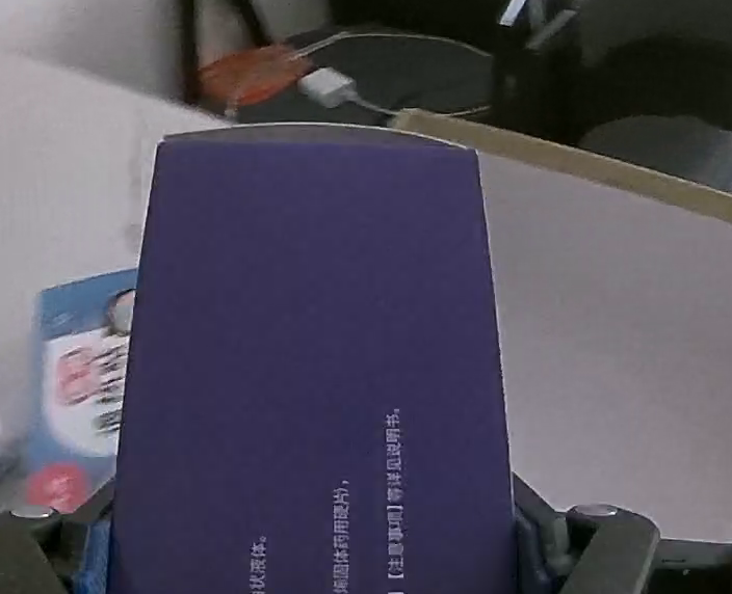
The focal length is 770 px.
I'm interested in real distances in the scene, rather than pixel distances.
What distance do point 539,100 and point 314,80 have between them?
38.2 cm

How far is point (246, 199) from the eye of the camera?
0.426 ft

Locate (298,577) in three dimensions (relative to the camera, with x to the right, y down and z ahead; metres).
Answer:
(-0.009, 0.038, 0.101)

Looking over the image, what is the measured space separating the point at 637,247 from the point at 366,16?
106.3cm

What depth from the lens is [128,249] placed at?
0.510 meters

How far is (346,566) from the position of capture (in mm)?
102

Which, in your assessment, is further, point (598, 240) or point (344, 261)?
point (598, 240)

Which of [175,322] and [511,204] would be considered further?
[511,204]

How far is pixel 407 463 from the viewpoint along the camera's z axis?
11.0cm

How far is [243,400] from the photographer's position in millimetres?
114

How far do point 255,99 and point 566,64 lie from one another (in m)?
0.481

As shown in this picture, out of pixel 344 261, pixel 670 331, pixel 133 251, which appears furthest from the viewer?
pixel 133 251

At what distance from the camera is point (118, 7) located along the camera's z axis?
3.309 ft

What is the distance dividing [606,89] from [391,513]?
39.10 inches

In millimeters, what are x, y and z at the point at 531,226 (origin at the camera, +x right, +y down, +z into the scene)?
(78, -33, 361)

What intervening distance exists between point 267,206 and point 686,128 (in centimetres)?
101.9

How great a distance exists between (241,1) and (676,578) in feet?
3.923

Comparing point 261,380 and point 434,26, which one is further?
point 434,26

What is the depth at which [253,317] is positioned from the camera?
0.393 ft

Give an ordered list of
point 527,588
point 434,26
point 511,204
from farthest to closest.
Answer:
point 434,26 > point 511,204 > point 527,588

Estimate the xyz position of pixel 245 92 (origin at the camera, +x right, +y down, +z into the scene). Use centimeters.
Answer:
(-17.9, -30.9, 114.1)

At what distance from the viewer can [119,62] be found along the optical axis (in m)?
1.053

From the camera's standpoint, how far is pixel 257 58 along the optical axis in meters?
1.196
